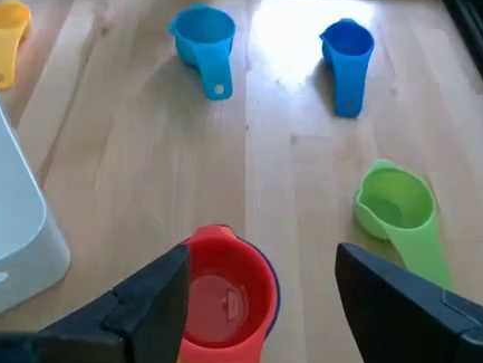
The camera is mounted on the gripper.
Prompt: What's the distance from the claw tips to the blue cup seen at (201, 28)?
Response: 382 millimeters

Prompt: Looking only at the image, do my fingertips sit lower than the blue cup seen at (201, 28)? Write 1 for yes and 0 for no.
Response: 1

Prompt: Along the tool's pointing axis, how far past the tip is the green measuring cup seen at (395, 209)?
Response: 212 millimeters

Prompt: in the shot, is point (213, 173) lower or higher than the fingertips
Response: higher

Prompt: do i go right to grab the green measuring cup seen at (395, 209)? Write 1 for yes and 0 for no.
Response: 1

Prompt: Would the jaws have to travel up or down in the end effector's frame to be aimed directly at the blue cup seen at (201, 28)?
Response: up

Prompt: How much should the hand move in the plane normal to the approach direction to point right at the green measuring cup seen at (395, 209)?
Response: 145 millimeters right; 73 millimeters down

